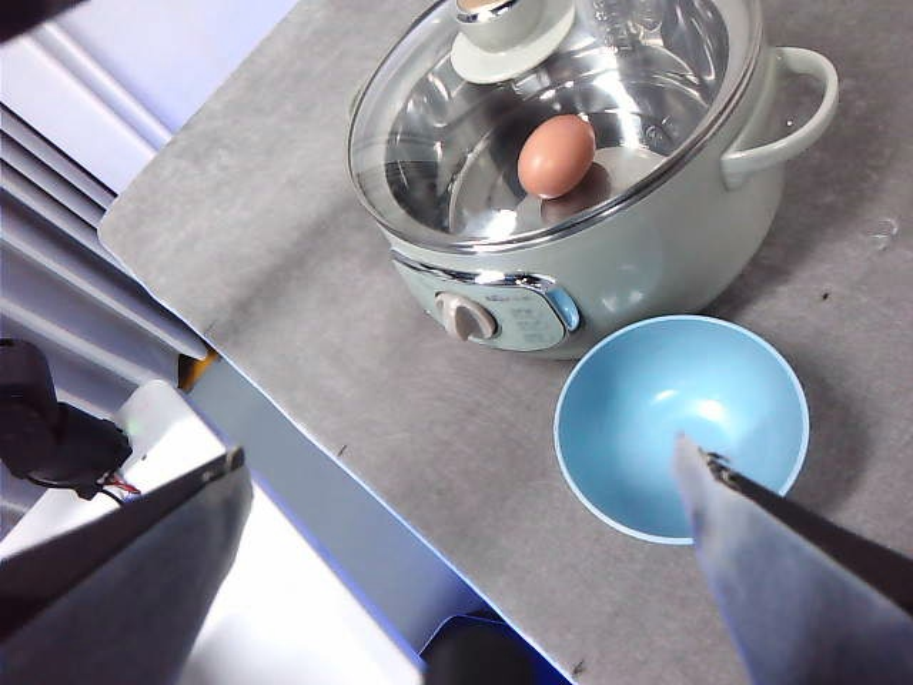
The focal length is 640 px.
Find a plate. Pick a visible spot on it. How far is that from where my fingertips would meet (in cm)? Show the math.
Where the fingertips would meet: pixel (467, 464), depth: about 13.4 cm
Plate: pixel (628, 414), depth: about 37.3 cm
Forward = object depth - fingertip depth = 37.3 - 13.4 = 23.9 cm
Right of the fingertips: about 9.3 cm
Down from the fingertips: about 1.7 cm
Straight-line distance = sqrt(forward^2 + right^2 + down^2) = sqrt(23.9^2 + 9.3^2 + 1.7^2) = 25.7 cm
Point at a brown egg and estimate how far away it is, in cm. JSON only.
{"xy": [557, 156], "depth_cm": 39.3}
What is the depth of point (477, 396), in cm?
44.1
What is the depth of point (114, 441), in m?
0.551
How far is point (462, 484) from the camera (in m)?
0.412
